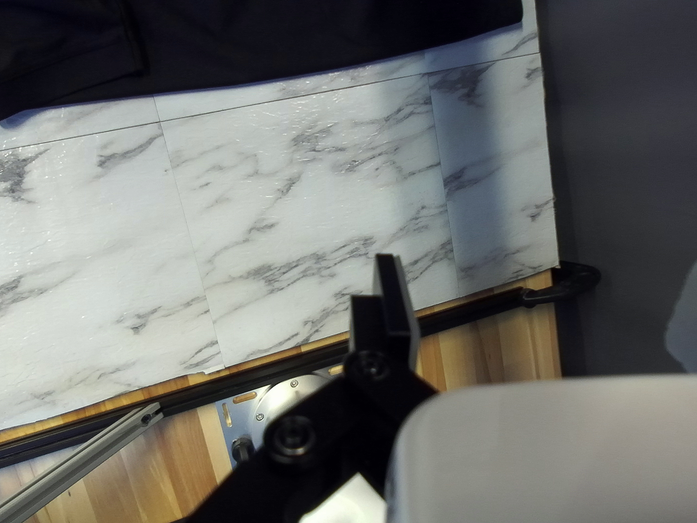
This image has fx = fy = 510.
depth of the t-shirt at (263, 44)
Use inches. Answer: 20.7 inches
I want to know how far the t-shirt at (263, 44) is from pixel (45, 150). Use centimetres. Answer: 24.1 centimetres
